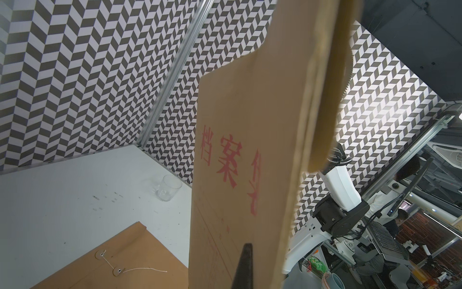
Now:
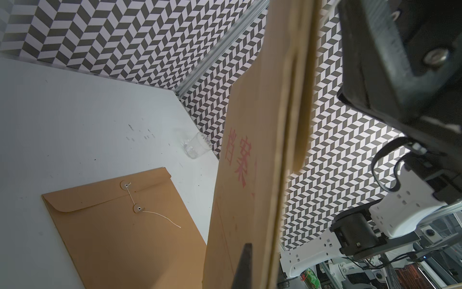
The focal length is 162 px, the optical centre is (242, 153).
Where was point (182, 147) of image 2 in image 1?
[154, 195]
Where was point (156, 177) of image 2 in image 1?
[131, 234]
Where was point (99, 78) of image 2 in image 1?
[53, 164]
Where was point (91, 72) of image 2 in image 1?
[45, 161]
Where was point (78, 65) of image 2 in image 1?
[29, 161]
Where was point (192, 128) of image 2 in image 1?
[161, 172]
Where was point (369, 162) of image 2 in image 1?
hidden
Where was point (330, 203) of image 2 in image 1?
[305, 191]
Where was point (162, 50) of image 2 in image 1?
[109, 116]
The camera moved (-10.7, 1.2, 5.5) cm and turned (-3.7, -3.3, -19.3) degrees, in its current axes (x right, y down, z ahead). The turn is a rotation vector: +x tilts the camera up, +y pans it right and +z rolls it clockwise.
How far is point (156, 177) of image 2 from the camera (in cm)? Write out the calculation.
Same point in image 1: (131, 234)
Lens distortion: small, but non-square pixels can throw off triangulation
Estimated depth ≈ 42.5 cm
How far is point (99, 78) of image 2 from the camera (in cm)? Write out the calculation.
Same point in image 1: (53, 164)
Lens distortion: small, but non-square pixels can throw off triangulation
Estimated depth ≈ 45.4 cm
